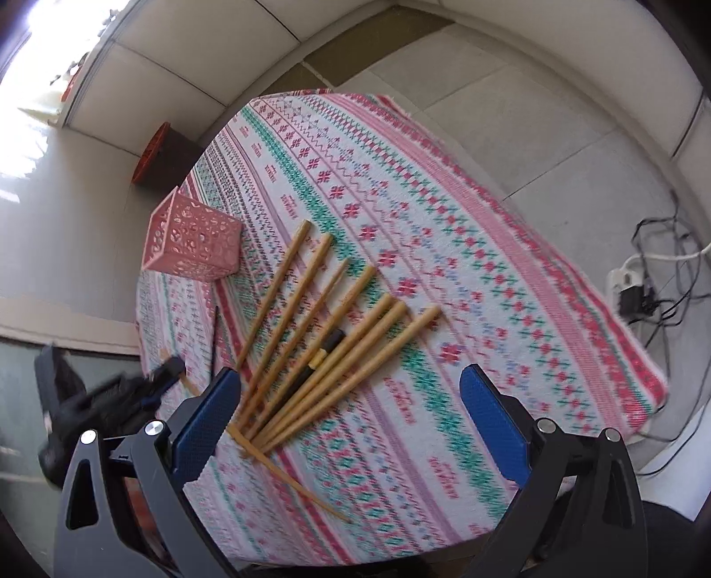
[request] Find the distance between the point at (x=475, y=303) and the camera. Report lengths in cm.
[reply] It's roughly 18.8 centimeters from the lens.
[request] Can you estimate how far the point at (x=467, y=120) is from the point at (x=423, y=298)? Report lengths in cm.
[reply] Best guess: 50.6 centimeters.
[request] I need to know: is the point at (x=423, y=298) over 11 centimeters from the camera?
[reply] Yes.
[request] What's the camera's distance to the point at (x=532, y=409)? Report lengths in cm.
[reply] Its depth is about 15.1 centimeters.
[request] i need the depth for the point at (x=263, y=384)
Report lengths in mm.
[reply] Approximately 268 millimeters.
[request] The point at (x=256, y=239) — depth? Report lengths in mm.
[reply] I'd say 321 millimeters.
